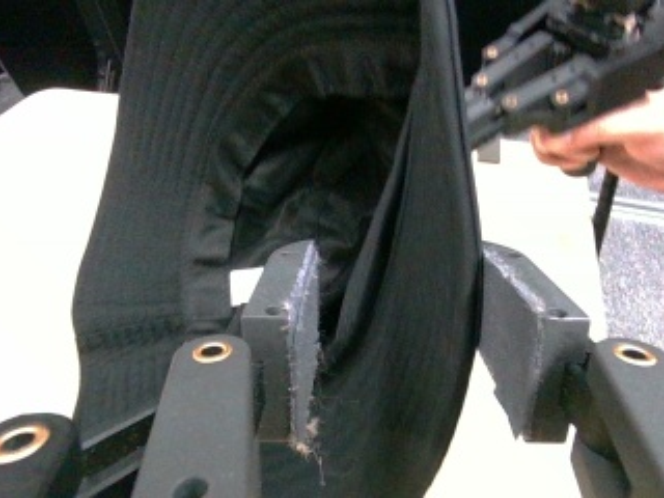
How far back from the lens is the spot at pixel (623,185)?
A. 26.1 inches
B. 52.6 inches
B. 52.6 inches
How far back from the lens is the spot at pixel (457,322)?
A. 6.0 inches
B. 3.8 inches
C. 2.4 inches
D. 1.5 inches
B. 3.8 inches
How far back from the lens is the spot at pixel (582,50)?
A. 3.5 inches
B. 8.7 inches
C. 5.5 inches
B. 8.7 inches
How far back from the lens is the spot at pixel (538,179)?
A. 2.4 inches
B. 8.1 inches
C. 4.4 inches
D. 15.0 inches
D. 15.0 inches
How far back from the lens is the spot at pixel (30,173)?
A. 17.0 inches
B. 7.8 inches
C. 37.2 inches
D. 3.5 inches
A. 17.0 inches
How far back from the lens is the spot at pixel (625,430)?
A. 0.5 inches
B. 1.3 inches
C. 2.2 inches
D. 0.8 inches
C. 2.2 inches
